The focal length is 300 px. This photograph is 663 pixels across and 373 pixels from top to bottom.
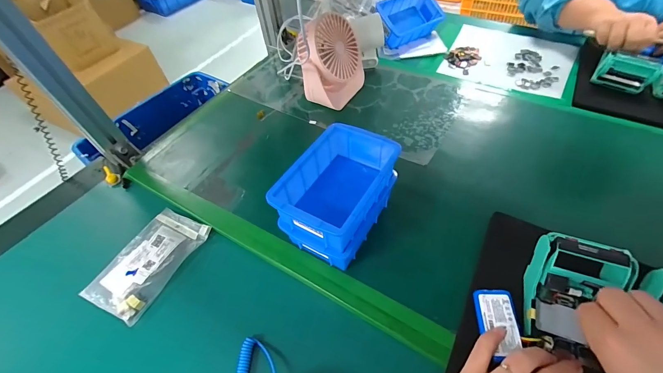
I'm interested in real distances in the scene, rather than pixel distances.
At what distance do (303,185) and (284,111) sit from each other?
24.4 centimetres

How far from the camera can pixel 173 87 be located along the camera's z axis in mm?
927

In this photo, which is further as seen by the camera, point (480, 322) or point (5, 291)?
point (5, 291)

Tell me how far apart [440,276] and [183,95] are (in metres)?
0.92

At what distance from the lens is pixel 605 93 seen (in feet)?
1.77

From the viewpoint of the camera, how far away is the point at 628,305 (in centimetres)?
24.0

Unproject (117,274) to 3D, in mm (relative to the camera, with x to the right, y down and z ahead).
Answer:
(-271, 112, 389)

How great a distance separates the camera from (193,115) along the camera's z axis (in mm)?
592

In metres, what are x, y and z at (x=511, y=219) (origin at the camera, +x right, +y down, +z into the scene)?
(0.229, 0.041, 0.379)

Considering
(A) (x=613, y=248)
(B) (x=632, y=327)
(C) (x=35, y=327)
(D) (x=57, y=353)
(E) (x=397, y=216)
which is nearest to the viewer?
(B) (x=632, y=327)

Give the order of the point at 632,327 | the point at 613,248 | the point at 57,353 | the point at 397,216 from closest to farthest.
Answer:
the point at 632,327 < the point at 613,248 < the point at 397,216 < the point at 57,353

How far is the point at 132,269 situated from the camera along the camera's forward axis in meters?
0.39

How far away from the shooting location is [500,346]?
27.7cm

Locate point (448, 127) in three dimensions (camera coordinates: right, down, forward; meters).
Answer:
(0.199, -0.099, 0.512)

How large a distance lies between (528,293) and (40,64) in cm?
63.1

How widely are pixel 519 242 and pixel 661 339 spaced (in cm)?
16.3

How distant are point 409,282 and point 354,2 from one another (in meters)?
0.62

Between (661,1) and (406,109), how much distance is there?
1.778ft

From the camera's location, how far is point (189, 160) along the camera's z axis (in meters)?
0.50

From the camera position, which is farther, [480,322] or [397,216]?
[397,216]

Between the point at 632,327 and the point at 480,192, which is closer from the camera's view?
the point at 632,327

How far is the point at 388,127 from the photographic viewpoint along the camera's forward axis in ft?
1.72

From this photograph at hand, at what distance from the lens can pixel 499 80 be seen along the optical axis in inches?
23.58
